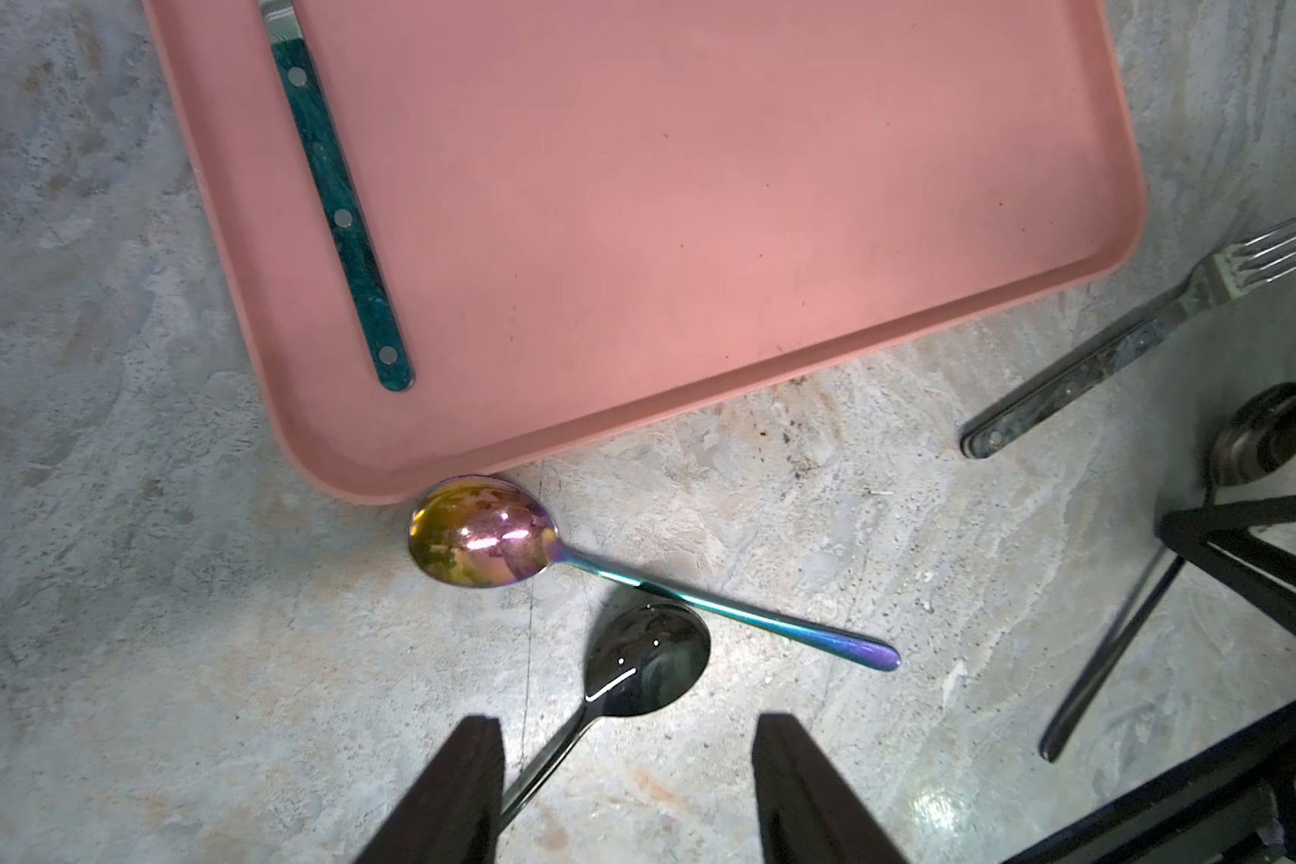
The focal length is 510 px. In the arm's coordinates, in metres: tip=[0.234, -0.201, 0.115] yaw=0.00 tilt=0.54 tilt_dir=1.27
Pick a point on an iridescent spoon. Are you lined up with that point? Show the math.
Iridescent spoon: at (482, 532)
Spot straight below the gripper: (581, 596)
Gap right in the image ≈ -0.036 m
Gap up in the image ≈ 0.027 m
Image right, in the arm's axes = (cos(yaw), sin(yaw)) = (cos(0.00), sin(0.00)) = (1.000, 0.000)
Image up, in the arm's axes = (-sin(yaw), cos(yaw)) = (0.000, 1.000)
Move = gap right × image right + gap up × image up = -0.036 × (1.000, 0.000) + 0.027 × (0.000, 1.000) = (-0.036, 0.027) m
Goal = tip + move = (0.234, -0.201) + (-0.036, 0.027) = (0.198, -0.174) m
Length of the move = √((-0.036)² + 0.027²) = 0.045 m
Lined up (within 0.02 m)? 0.045 ≥ 0.02, so no
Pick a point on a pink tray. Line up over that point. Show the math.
Pink tray: at (685, 193)
Spot straight below the gripper: (581, 596)
Gap right in the image ≈ 0.042 m
Gap up in the image ≈ 0.153 m
Image right, in the arm's axes = (cos(yaw), sin(yaw)) = (cos(0.00), sin(0.00)) = (1.000, 0.000)
Image up, in the arm's axes = (-sin(yaw), cos(yaw)) = (0.000, 1.000)
Move = gap right × image right + gap up × image up = 0.042 × (1.000, 0.000) + 0.153 × (0.000, 1.000) = (0.042, 0.153) m
Goal = tip + move = (0.234, -0.201) + (0.042, 0.153) = (0.276, -0.048) m
Length of the move = √(0.042² + 0.153²) = 0.159 m
Already lined up (within 0.02 m)? 0.159 ≥ 0.02, so no
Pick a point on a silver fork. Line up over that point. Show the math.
Silver fork: at (1175, 307)
Spot straight below the gripper: (581, 596)
Gap right in the image ≈ 0.290 m
Gap up in the image ≈ 0.120 m
Image right, in the arm's axes = (cos(yaw), sin(yaw)) = (cos(0.00), sin(0.00)) = (1.000, 0.000)
Image up, in the arm's axes = (-sin(yaw), cos(yaw)) = (0.000, 1.000)
Move = gap right × image right + gap up × image up = 0.290 × (1.000, 0.000) + 0.120 × (0.000, 1.000) = (0.290, 0.120) m
Goal = tip + move = (0.234, -0.201) + (0.290, 0.120) = (0.524, -0.081) m
Length of the move = √(0.290² + 0.120²) = 0.314 m
Already lined up (within 0.02 m)? 0.314 ≥ 0.02, so no
